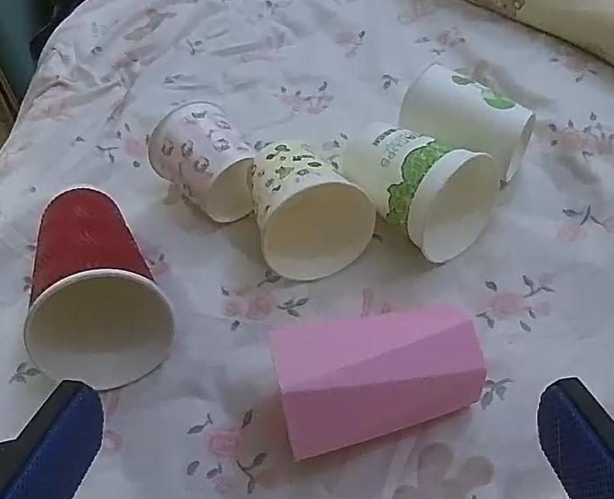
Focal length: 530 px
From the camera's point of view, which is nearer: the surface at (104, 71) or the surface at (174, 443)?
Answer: surface at (174, 443)
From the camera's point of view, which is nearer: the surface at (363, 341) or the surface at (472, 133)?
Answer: surface at (363, 341)
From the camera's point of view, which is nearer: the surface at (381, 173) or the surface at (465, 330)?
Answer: surface at (465, 330)
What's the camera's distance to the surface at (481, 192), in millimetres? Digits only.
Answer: 312
